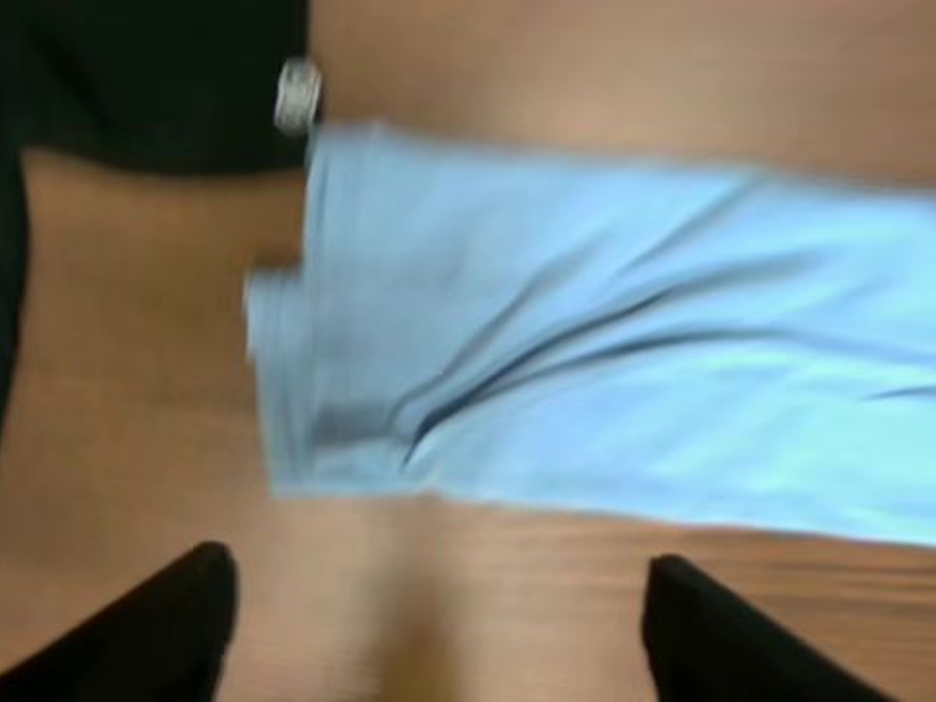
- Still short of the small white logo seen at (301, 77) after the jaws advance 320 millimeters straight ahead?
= No
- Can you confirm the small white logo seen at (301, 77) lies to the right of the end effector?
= No
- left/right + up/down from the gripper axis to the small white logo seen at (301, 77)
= 67 millimeters left and 58 millimeters up
